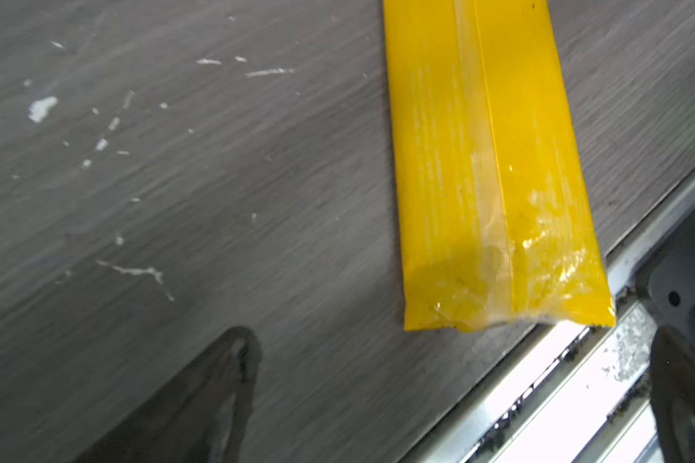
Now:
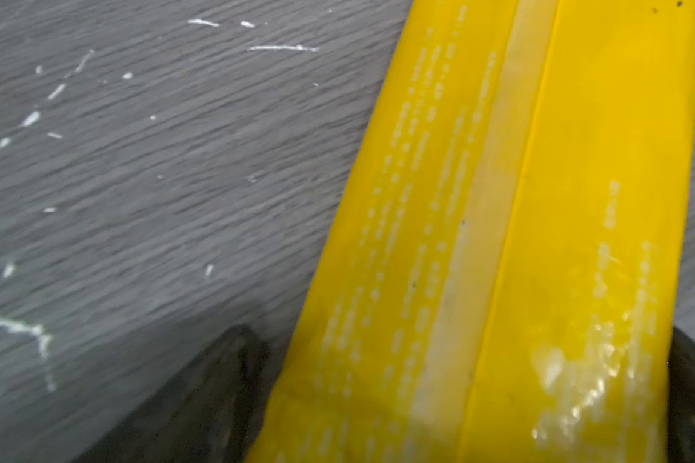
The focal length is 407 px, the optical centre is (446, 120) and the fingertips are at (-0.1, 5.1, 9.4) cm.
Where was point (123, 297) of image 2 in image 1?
[203, 241]
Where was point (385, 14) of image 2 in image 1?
[335, 40]
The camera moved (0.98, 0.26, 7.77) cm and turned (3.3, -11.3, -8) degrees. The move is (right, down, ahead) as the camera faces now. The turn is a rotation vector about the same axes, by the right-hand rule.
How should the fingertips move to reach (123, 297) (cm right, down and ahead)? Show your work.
In image 1: (203, 241)
Lens distortion: small
Corrected for the turn = (203, 241) rotated by (-3.3, 11.3, 8) degrees = (284, 227)
Shift in x = 284 − 123 = 161 px
Pixels from centre = 284 − 446 = -162 px
Depth = (focal length × move right − pixels from centre × move ahead) ÷ shift = (407 × 0.98 − (-162) × 7.77) ÷ 161 = (398.86 − (-1258.74)) ÷ 161 = 1657.6 ÷ 161 = 10.3 cm
Right of the camera ≈ -8.2 cm
Down from the camera ≈ 4.2 cm
Offset = (right, down, depth) − fingertips = (-8.2, 4.2, 10.3) − (-0.1, 5.1, 9.4) = (-8.1, -0.9, 0.9) cm
Between the fingers? no
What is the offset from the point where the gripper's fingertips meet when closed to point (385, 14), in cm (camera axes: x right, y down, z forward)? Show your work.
In image 1: (335, 40)
Lens distortion: small
Corrected for the turn = (335, 40) rotated by (-3.3, 11.3, 8) degrees = (428, 58)
Shift in y = 58 − 14 = 44 px
Pixels from centre = 58 − 120 = -62 px
Depth = (focal length × move down − pixels from centre × move ahead) ÷ shift = (407 × 0.26 − (-62) × 7.77) ÷ 44 = (105.82 − (-481.74)) ÷ 44 = 587.56 ÷ 44 = 13.4 cm
Right of the camera ≈ -2.0 cm
Down from the camera ≈ -3.3 cm
Offset = (right, down, depth) − fingertips = (-2.0, -3.3, 13.4) − (-0.1, 5.1, 9.4) = (-1.9, -8.4, 4.0) cm
Between the fingers? no
